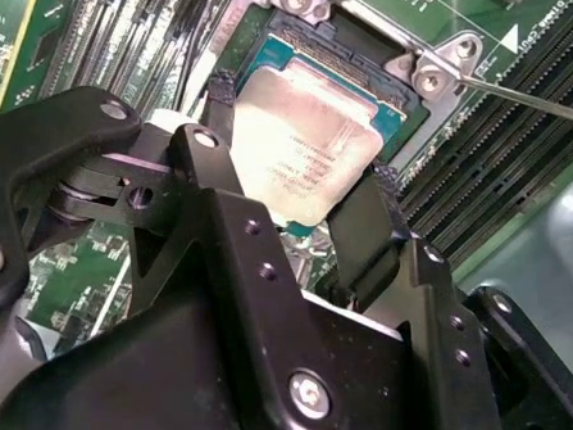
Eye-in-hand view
Query: i need the depth for the spot at pixel column 491, row 186
(in centimetres) Round it. Answer in a sentence.
Result: That's 18 centimeters.
Query: How far into the scene is the cpu @ column 314, row 155, counting from the camera in centimetres? Round it. Answer in a sentence.
Result: It's roughly 14 centimeters from the lens.
Query: Between the spot at pixel column 499, row 168 and the spot at pixel column 119, row 145, which is nearer the lens? Answer in a sentence.
Result: It looks like the spot at pixel column 119, row 145 is nearer.
Query: How much extra distance from the camera does the spot at pixel column 535, row 244 have compared with the spot at pixel column 130, row 207 in centimetres? Round it. Tell me briefly.
Result: Around 8 centimeters deeper.
